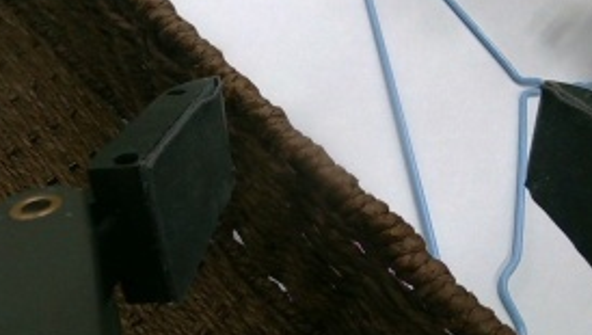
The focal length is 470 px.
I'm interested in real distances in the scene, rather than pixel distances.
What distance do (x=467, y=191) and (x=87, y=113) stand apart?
211mm

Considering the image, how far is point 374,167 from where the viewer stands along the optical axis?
0.265 metres

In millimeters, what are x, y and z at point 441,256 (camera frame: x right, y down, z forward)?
(78, 47, 244)

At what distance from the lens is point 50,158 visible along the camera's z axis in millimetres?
240

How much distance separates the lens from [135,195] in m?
0.078

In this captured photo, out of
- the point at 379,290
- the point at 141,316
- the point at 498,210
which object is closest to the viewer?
the point at 379,290

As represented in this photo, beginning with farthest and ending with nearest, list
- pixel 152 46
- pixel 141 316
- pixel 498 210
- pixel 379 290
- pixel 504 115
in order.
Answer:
pixel 504 115 → pixel 498 210 → pixel 141 316 → pixel 152 46 → pixel 379 290

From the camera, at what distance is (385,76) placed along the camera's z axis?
29.9 centimetres

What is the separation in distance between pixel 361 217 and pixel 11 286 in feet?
0.246

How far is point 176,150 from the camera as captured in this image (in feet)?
0.284

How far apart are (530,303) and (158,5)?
22.4 cm

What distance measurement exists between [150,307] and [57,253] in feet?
0.505

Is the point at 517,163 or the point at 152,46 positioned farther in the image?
the point at 517,163

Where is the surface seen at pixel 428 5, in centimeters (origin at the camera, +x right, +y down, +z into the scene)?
(10.1, -12.3, 34.1)

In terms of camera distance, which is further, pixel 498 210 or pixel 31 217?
pixel 498 210

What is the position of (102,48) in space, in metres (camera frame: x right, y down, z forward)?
(-0.079, -0.049, 0.204)

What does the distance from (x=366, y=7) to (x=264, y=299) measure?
0.217 meters

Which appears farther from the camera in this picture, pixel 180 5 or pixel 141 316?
pixel 180 5

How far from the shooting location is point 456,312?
10.7 cm

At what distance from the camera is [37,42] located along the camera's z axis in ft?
0.890

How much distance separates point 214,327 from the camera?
0.691ft

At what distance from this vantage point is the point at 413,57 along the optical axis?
31.2 cm
